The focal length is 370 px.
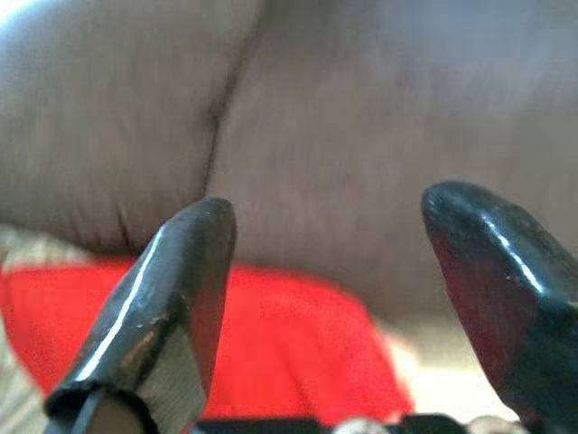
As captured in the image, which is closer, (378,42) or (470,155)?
(470,155)

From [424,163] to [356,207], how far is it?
76 millimetres

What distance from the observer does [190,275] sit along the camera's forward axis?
6.3 cm

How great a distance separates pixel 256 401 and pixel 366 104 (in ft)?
0.972

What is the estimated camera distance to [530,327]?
6.2cm

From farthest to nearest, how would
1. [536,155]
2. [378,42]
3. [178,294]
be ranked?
[378,42]
[536,155]
[178,294]

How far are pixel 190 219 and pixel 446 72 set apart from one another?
0.383 meters

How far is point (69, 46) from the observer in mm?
360

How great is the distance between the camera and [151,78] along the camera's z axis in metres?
0.374

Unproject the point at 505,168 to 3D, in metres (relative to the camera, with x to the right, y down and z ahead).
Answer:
(0.196, -0.039, 0.329)

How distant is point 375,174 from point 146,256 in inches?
12.16

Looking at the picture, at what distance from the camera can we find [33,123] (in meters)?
0.315

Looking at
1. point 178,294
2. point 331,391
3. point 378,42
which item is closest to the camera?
point 178,294

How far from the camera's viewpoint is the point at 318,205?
1.180ft

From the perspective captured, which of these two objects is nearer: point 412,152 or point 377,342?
point 377,342

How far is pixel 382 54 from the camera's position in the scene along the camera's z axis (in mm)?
413

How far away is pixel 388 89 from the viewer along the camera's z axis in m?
0.385

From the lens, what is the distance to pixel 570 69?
1.170 ft

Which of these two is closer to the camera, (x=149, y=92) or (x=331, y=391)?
(x=331, y=391)

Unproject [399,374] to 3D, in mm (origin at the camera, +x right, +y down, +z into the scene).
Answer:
(73, 107, 239)

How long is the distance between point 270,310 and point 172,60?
0.292 metres

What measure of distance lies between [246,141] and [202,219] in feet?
1.113

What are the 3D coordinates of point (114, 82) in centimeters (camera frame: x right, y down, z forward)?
(-17.0, -12.5, 35.3)
